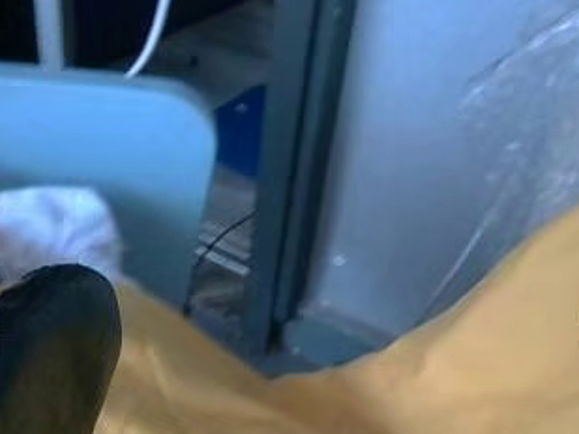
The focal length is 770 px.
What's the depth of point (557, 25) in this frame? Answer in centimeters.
Around 27.1 centimeters

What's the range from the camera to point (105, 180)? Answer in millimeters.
Around 497 millimeters

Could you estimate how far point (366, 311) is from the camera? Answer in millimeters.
Around 1103 millimeters

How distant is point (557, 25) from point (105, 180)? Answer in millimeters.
Around 312 millimeters

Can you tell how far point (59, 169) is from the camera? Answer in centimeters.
Around 48.8 centimeters

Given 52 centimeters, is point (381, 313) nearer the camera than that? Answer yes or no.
No

